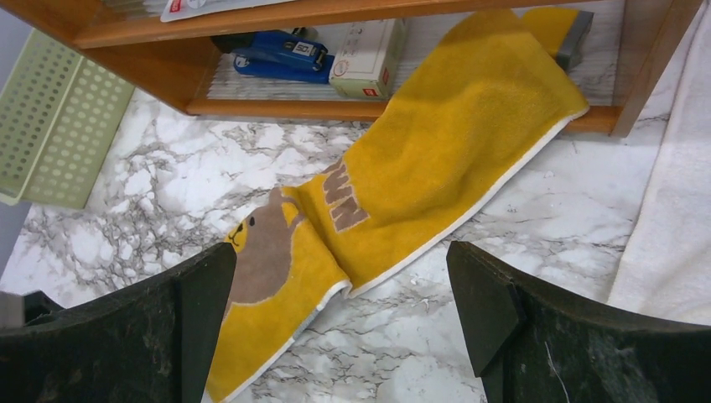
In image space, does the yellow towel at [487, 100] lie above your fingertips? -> yes
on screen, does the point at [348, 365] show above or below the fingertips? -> below
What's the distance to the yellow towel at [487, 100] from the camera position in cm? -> approx. 25.3 cm
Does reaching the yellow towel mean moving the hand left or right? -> right
